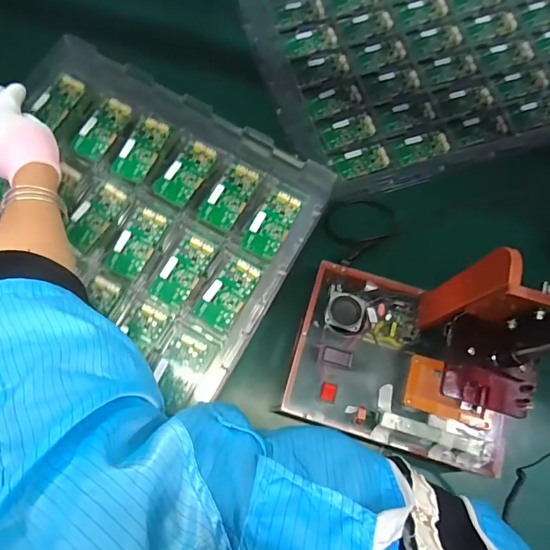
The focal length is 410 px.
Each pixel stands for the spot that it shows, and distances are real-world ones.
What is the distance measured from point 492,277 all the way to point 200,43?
86.9cm

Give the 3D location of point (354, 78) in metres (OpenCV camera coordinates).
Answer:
(0.139, -0.358, 0.831)

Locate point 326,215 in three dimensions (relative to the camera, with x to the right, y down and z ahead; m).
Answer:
(0.082, -0.097, 0.738)

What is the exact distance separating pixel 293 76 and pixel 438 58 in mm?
277

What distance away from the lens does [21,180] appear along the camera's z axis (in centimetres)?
44.7

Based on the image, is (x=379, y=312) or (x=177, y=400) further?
(x=379, y=312)

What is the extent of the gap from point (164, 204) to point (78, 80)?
225mm

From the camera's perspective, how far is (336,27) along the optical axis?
0.864m

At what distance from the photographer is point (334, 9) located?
873 mm

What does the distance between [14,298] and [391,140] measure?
69.1cm

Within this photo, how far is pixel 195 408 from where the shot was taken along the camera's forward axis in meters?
0.264

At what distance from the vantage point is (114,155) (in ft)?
1.897

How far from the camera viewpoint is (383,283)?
26.14 inches

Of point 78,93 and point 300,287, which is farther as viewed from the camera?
point 300,287

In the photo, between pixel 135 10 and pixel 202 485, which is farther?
pixel 135 10

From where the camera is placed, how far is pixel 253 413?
673 millimetres

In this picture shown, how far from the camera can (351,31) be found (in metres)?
0.863

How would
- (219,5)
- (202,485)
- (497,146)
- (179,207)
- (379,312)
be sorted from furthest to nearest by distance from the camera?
1. (219,5)
2. (497,146)
3. (379,312)
4. (179,207)
5. (202,485)

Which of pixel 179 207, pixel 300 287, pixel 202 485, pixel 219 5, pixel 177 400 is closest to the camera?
pixel 202 485

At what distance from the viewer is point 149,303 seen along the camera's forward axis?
1.694 ft

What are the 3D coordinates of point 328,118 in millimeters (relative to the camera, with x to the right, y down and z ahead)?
(92, -279, 805)

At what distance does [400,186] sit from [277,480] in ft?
2.172

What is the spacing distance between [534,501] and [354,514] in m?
0.652
